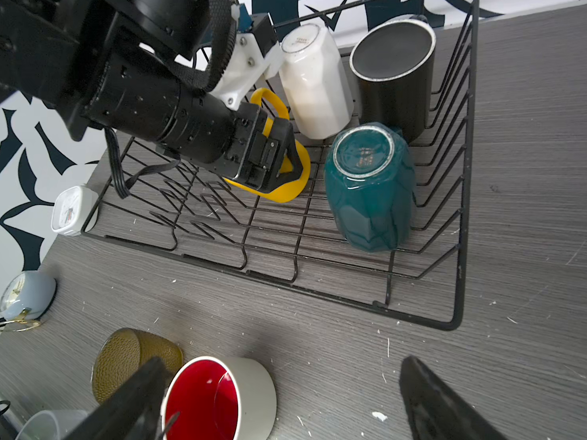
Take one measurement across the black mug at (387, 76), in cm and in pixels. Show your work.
Real size ≈ 7.8 cm
Endpoints: (353, 73), (431, 82)
Apparent size = √((431 − 353)² + (82 − 73)²) = 79 px
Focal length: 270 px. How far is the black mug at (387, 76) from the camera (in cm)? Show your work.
Depth = focal length × real size ÷ apparent size = 270 × 7.8 ÷ 79 = 26.7 cm
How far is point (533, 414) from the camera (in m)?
0.212
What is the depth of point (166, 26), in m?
0.174
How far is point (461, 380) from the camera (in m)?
0.237
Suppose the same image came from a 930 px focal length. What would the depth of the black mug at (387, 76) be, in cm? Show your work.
Depth = focal length × real size ÷ apparent size = 930 × 7.8 ÷ 79 = 91.8 cm
